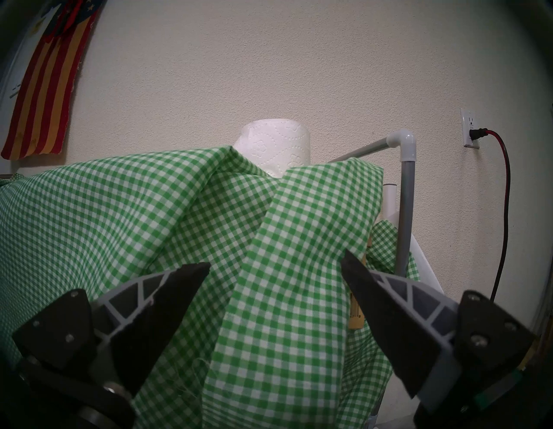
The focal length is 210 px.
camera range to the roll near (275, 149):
23.5 centimetres
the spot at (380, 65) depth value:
49.0 centimetres
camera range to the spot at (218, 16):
46.6 centimetres
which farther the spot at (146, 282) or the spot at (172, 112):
the spot at (172, 112)
